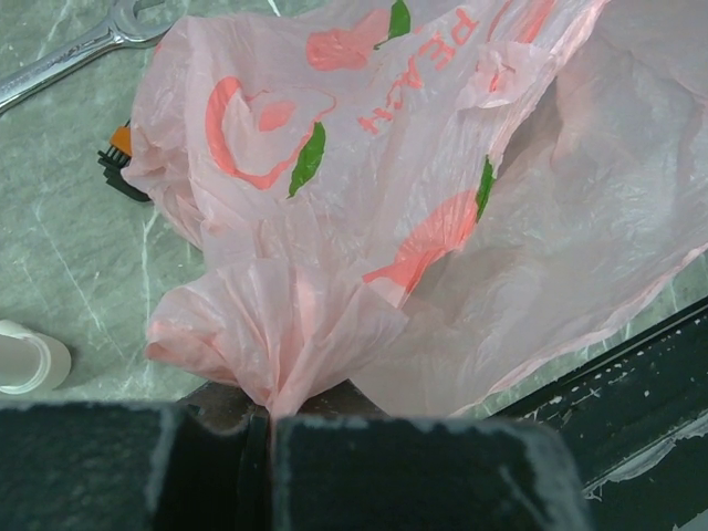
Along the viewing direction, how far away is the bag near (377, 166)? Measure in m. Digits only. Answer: 0.194
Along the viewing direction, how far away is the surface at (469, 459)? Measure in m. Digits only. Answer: 0.033
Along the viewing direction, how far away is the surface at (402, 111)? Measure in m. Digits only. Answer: 0.202
